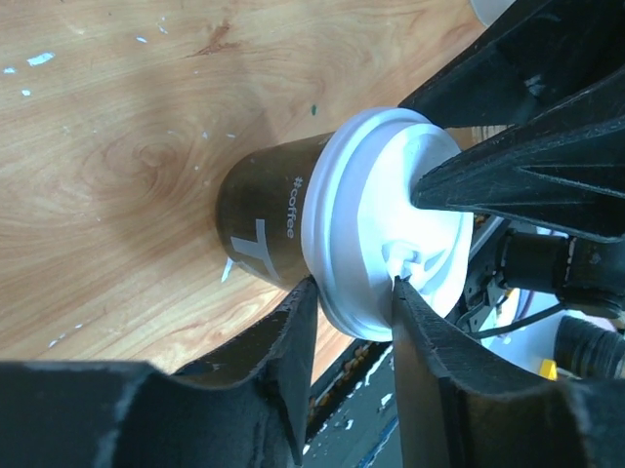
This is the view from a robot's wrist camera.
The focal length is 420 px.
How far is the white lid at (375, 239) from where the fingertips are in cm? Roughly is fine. 2 centimetres.
